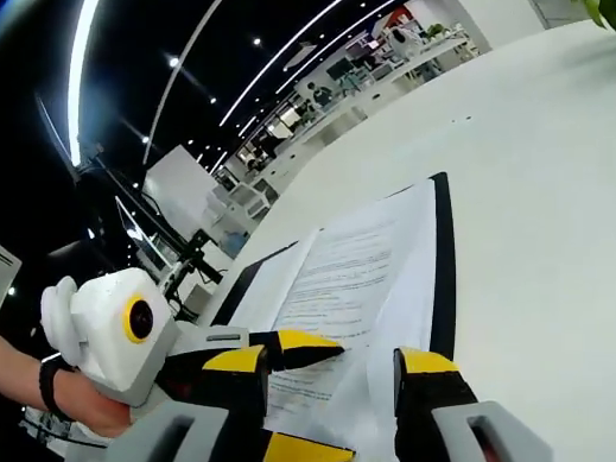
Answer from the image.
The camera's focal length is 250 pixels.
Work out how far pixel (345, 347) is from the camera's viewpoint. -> Approximately 17 cm.
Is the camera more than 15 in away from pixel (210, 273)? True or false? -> True.
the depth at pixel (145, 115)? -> Approximately 304 cm.
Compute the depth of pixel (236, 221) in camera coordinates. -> Approximately 379 cm.
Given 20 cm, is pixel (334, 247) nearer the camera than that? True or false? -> False.
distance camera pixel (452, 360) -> Approximately 11 cm.
